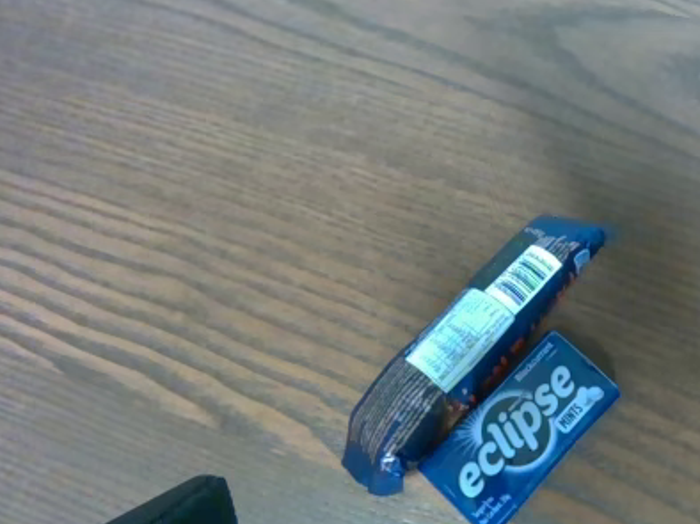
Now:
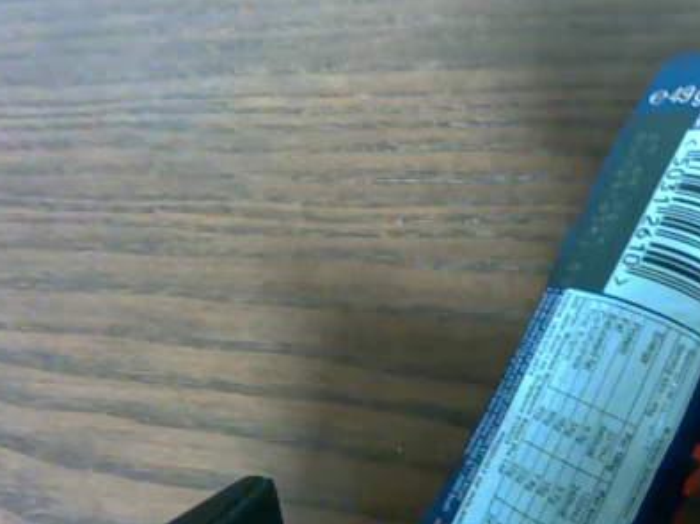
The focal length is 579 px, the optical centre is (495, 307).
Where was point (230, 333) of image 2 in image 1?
[318, 268]
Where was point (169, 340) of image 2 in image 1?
[288, 263]
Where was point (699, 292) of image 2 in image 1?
[516, 299]
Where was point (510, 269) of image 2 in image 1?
[452, 278]
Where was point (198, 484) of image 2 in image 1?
[282, 326]
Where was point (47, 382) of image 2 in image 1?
[220, 264]
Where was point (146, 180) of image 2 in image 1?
[295, 188]
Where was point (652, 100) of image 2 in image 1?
[525, 230]
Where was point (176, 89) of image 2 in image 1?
[321, 151]
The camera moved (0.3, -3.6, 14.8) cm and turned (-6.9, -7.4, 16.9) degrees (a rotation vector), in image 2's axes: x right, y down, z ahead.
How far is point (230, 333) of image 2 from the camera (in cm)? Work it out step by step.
Match in image 1: (318, 268)
Lens distortion: small
Without the rotation = (318, 268) rotated by (6.9, 7.4, -16.9) degrees = (381, 242)
Disparity in x = 381 - 230 = 151 px
Pixels from centre = 381 - 495 = -114 px
Depth = (focal length · move right - pixels from centre · move ahead) / disparity = (579 · 0.3 - (-114) · 14.8) / 151 = (173.7 - (-1687.2)) / 151 = 1860.9 / 151 = 12.3 cm
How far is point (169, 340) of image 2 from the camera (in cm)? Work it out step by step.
Match in image 1: (288, 263)
Lens distortion: small
Without the rotation = (288, 263) rotated by (6.9, 7.4, -16.9) degrees = (353, 246)
Disparity in x = 353 - 169 = 184 px
Pixels from centre = 353 - 495 = -142 px
Depth = (focal length · move right - pixels from centre · move ahead) / disparity = (579 · 0.3 - (-142) · 14.8) / 184 = (173.7 - (-2101.6)) / 184 = 2275.3 / 184 = 12.4 cm
